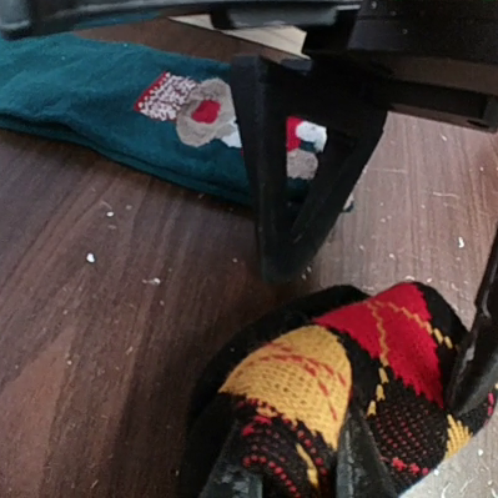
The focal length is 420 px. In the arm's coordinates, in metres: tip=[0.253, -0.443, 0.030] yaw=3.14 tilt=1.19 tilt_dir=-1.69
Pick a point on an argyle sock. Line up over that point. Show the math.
Argyle sock: at (378, 353)
Where the gripper would land: (298, 424)
Error right in the image ≈ 0.017 m
Error up in the image ≈ 0.016 m
Image right, in the arm's axes = (cos(yaw), sin(yaw)) = (cos(3.14), sin(3.14)) = (-1.000, 0.002)
Image up, in the arm's axes = (-sin(yaw), cos(yaw)) = (-0.002, -1.000)
Move = error right × image right + error up × image up = 0.017 × (-1.000, 0.002) + 0.016 × (-0.002, -1.000) = (-0.017, -0.016) m
New position = tip + move = (0.253, -0.443) + (-0.017, -0.016) = (0.236, -0.459) m
Length of the move = √((-0.017)² + (-0.016)²) = 0.023 m
Lined up before the move (within 0.02 m)? 0.023 ≥ 0.02, so no
